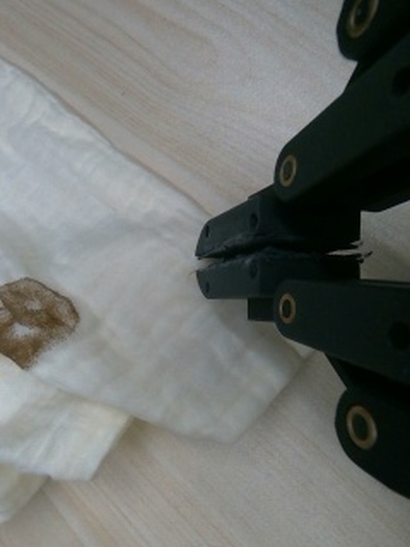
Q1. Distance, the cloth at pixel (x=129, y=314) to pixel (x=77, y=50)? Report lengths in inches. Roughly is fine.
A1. 4in

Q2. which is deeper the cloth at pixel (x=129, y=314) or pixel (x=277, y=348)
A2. the cloth at pixel (x=129, y=314)

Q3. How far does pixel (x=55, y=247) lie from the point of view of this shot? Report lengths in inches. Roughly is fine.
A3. 5in

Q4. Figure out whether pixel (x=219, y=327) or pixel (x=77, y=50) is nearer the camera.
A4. pixel (x=219, y=327)

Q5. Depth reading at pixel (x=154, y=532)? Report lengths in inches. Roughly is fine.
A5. 5in

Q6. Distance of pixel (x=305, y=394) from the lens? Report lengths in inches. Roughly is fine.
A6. 4in

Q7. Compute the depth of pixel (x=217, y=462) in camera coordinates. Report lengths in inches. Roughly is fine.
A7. 4in

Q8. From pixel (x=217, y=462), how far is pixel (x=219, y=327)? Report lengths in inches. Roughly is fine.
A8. 2in

